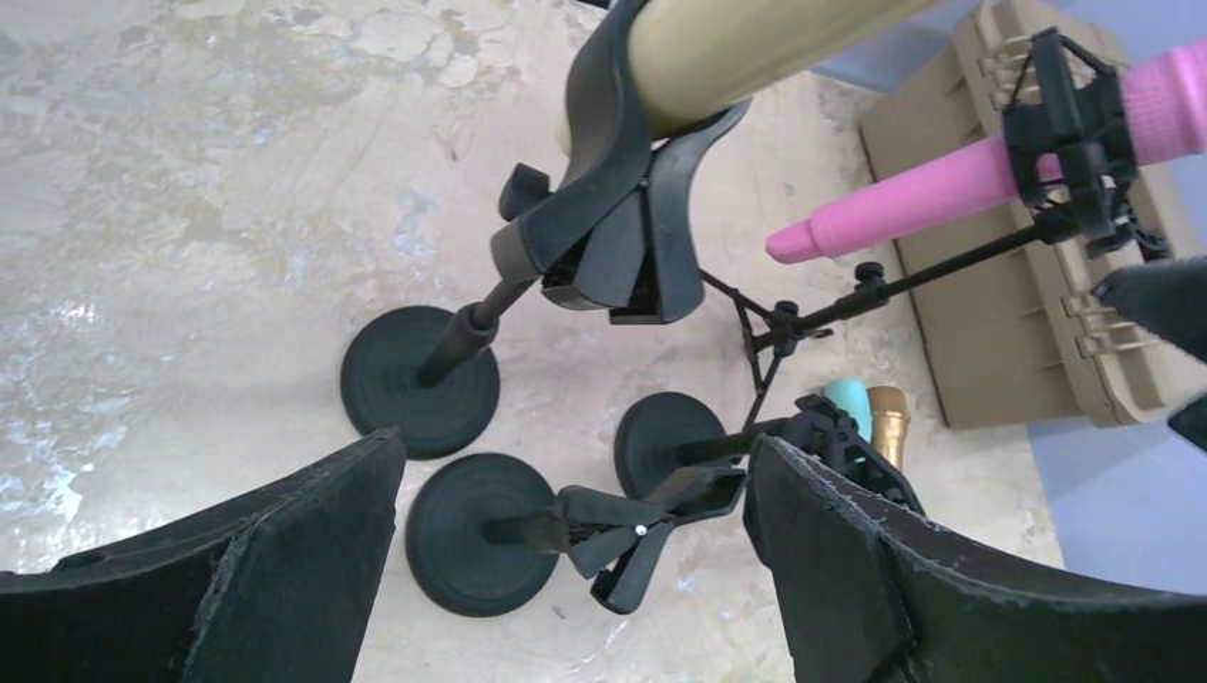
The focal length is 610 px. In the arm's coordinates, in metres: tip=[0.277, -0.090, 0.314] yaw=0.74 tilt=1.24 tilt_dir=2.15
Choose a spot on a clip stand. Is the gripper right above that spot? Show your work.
Clip stand: pixel (491, 527)
Going straight down, the gripper lands at: (393, 529)
Error right in the picture ≈ 0.059 m
Error up in the picture ≈ 0.003 m
Picture right, in the arm's axes = (cos(yaw), sin(yaw)) = (cos(0.74), sin(0.74)) = (0.738, 0.674)
Picture up, in the arm's axes = (-sin(yaw), cos(yaw)) = (-0.674, 0.738)
Move = error right × picture right + error up × picture up = 0.059 × (0.738, 0.674) + 0.003 × (-0.674, 0.738) = (0.042, 0.042) m
New position = tip + move = (0.277, -0.090) + (0.042, 0.042) = (0.319, -0.048) m
Length of the move = √(0.042² + 0.042²) = 0.059 m
Lined up (within 0.02 m)? 0.059 ≥ 0.02, so no
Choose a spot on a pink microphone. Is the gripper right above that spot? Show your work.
Pink microphone: pixel (961, 184)
Going straight down, the gripper lands at: (393, 529)
Error right in the picture ≈ 0.205 m
Error up in the picture ≈ 0.151 m
Picture right, in the arm's axes = (cos(yaw), sin(yaw)) = (cos(0.74), sin(0.74)) = (0.738, 0.674)
Picture up, in the arm's axes = (-sin(yaw), cos(yaw)) = (-0.674, 0.738)
Move = error right × picture right + error up × picture up = 0.205 × (0.738, 0.674) + 0.151 × (-0.674, 0.738) = (0.050, 0.250) m
New position = tip + move = (0.277, -0.090) + (0.050, 0.250) = (0.327, 0.160) m
Length of the move = √(0.050² + 0.250²) = 0.255 m
Lined up (within 0.02 m)? 0.255 ≥ 0.02, so no
